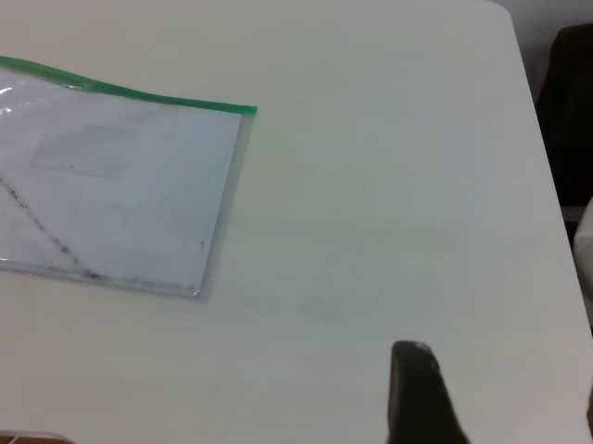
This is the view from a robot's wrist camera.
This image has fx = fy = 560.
Operator: i need the depth for the bag seen at (119, 193)
Robot: 21.8 in
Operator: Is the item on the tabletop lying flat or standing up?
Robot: Lying flat
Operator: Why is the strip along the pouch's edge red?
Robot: The strip along the pouch's edge is green, not red.
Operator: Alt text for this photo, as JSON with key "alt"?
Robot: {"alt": "A flat pouch with a green edge on a white tabletop, with dark gripper parts at the bottom right."}
